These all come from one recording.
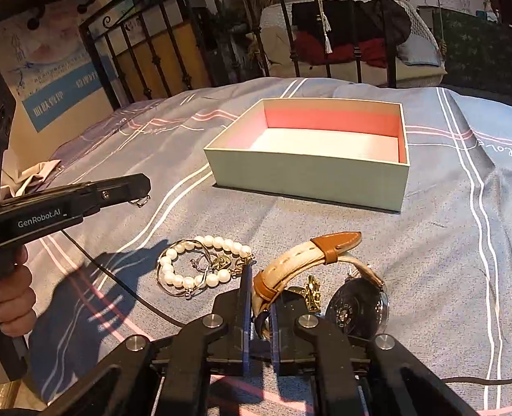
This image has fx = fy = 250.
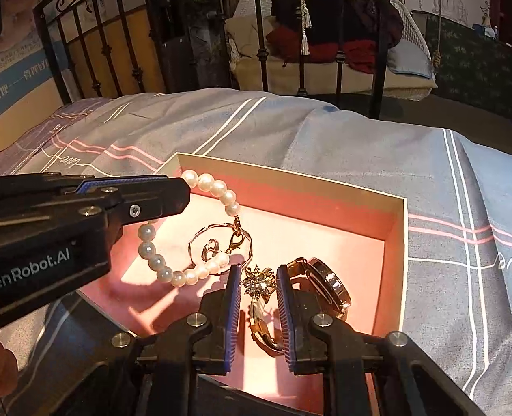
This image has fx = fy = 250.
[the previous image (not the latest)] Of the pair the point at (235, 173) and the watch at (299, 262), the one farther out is the point at (235, 173).
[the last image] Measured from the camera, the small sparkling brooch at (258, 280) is 12.8 cm away.
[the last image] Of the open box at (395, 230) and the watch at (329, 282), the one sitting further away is the open box.
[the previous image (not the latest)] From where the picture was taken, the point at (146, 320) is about 15.5 cm away.
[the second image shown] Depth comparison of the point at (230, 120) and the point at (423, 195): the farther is the point at (230, 120).
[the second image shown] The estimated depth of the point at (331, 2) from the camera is 100.5 cm.
